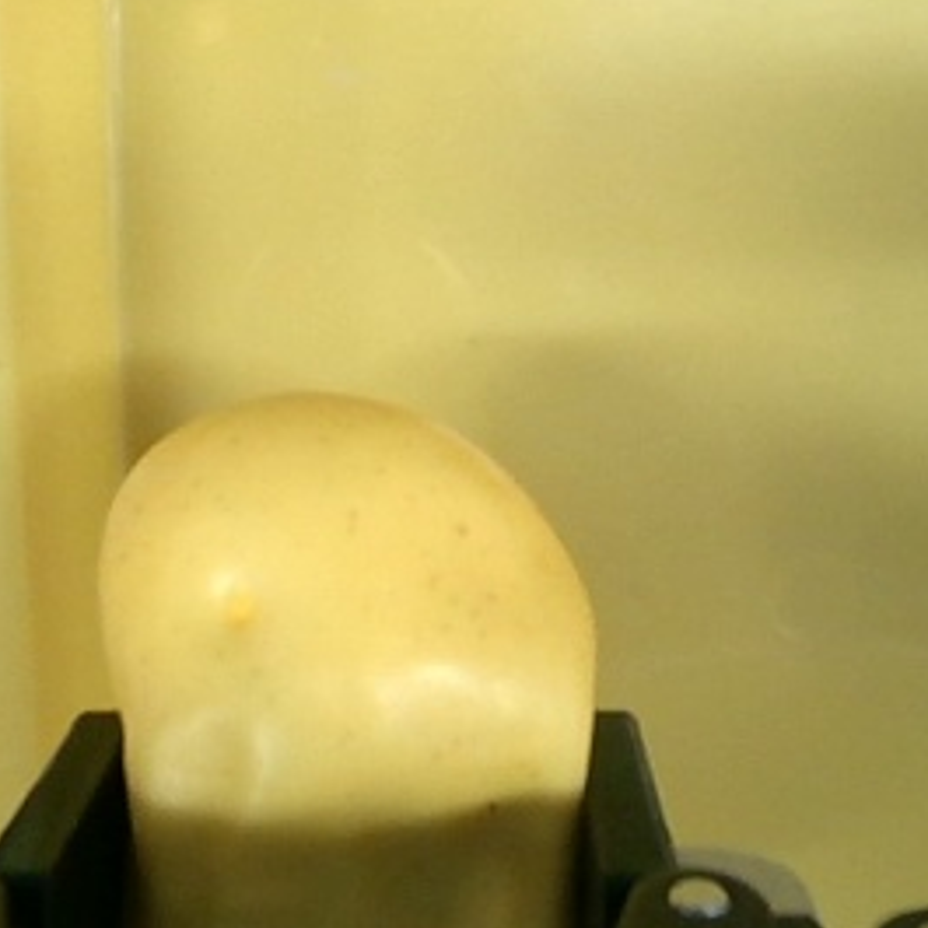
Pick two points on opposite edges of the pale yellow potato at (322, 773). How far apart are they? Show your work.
Real size ≈ 4.5 cm
Endpoints: (127, 773), (583, 773)
Size in the image = 583 - 127 = 456 px
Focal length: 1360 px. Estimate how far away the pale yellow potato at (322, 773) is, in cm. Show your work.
Depth = focal length × real size / size in the image = 1360 × 4.5 / 456 = 13.4 cm
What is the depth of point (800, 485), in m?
0.225
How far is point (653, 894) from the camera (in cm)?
11.6
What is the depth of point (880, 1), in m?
0.209
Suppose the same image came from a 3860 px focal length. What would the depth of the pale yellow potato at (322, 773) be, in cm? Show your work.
Depth = focal length × real size / size in the image = 3860 × 4.5 / 456 = 38.1 cm
